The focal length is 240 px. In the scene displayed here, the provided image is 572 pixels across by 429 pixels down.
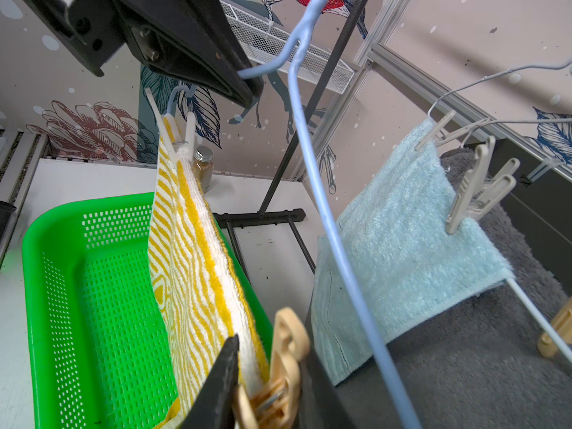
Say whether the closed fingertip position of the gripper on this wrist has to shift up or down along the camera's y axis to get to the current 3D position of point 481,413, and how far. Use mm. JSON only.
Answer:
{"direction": "down", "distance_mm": 73}

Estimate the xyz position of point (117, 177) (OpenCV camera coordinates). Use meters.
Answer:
(-0.398, -0.080, 0.535)

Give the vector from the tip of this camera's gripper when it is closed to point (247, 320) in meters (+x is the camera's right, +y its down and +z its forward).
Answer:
(-0.012, -0.002, 0.021)

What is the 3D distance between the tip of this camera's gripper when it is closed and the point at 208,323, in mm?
69

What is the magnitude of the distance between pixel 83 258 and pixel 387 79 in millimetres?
776

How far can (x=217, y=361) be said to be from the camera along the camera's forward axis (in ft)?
0.256

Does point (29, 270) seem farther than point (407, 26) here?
No

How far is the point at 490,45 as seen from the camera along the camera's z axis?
19.00 inches

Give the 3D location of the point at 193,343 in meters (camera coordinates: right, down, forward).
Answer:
(-0.070, 0.090, 0.176)

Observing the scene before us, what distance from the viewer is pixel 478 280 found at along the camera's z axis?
7.33 inches

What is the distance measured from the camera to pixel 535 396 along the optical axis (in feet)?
0.503

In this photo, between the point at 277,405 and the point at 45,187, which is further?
the point at 45,187

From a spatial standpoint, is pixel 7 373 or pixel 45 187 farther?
pixel 45 187

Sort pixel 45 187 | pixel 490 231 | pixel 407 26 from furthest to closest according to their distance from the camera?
pixel 407 26 → pixel 45 187 → pixel 490 231

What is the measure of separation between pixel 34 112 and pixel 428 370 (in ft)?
2.599

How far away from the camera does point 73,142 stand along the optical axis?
1.804ft

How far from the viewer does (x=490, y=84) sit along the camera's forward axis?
0.484 m

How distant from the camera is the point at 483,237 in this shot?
0.646 ft

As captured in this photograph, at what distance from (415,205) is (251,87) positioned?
0.223m

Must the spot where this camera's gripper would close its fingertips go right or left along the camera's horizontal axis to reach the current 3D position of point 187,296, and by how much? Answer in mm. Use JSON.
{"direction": "left", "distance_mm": 73}

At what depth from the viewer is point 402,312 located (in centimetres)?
23.1

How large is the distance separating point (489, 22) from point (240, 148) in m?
0.611

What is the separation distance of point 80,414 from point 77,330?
0.346 ft

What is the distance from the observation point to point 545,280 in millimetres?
195

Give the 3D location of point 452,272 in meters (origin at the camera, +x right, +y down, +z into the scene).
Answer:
(0.132, 0.043, 0.206)

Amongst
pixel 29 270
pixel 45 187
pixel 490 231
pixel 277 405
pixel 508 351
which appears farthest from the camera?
pixel 45 187

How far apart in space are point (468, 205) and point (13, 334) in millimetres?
553
